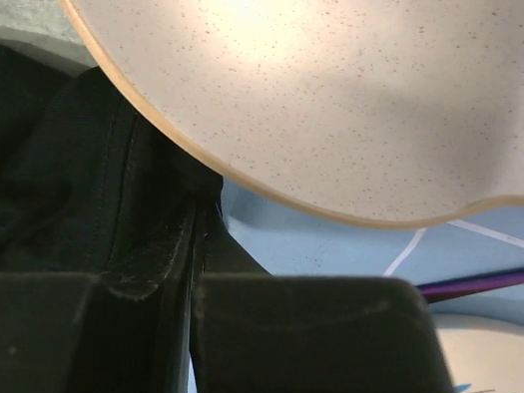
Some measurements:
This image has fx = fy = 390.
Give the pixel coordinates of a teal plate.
I can't tell, because I don't see any teal plate.
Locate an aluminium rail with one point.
I can't find the aluminium rail in this picture.
